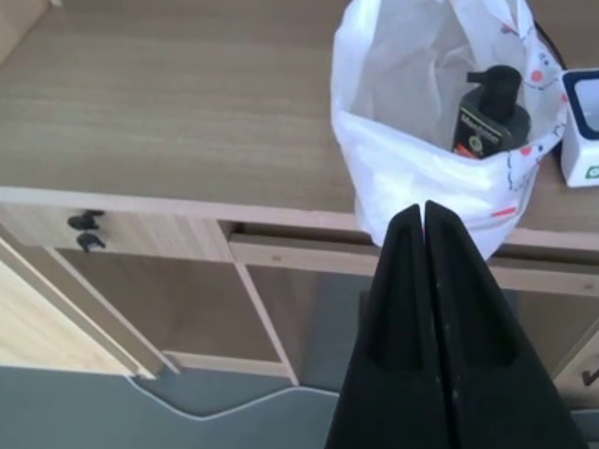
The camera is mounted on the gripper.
Prompt: Now determine: pixel [69, 432] or pixel [156, 29], which is farther from the camera?
Response: pixel [69, 432]

Prompt: Estimate depth: pixel [118, 431]. Measure in centimeters. Leave out the unit.
Response: 115.3

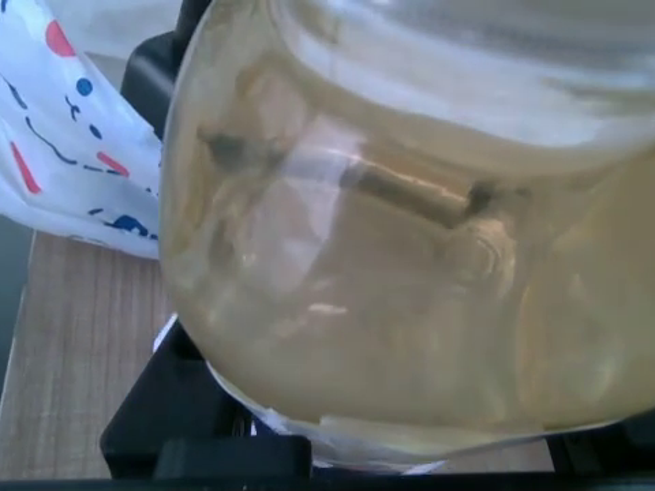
Prompt: Now determine: pixel [115, 244] or pixel [53, 457], which is farther from the camera?
Response: pixel [115, 244]

Prompt: Estimate depth: pixel [107, 156]. Measure in centimeters. Leave out the unit.
Response: 18.3

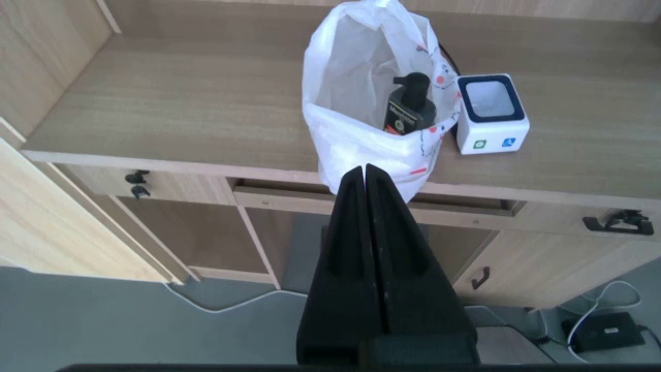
Prompt: Estimate depth: pixel [544, 328]. Measure in centimeters. Leave out the unit.
Response: 107.4

